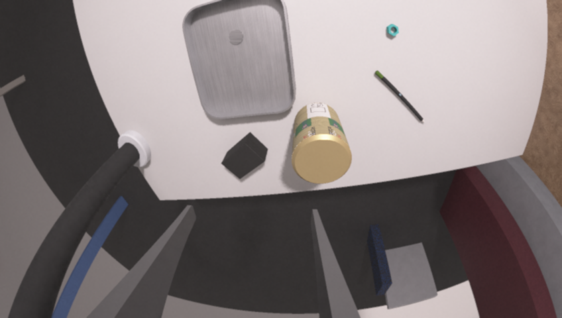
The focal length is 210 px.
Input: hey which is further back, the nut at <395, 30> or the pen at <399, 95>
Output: I think the pen.
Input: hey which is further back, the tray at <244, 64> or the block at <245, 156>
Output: I think the block.
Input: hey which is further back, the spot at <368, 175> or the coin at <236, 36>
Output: I think the spot at <368, 175>.
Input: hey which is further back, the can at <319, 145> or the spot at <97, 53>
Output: I think the spot at <97, 53>.
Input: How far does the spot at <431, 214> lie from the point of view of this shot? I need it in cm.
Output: The spot at <431, 214> sits about 140.0 cm away.
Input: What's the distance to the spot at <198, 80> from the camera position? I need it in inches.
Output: Roughly 11.3 in from the viewpoint.
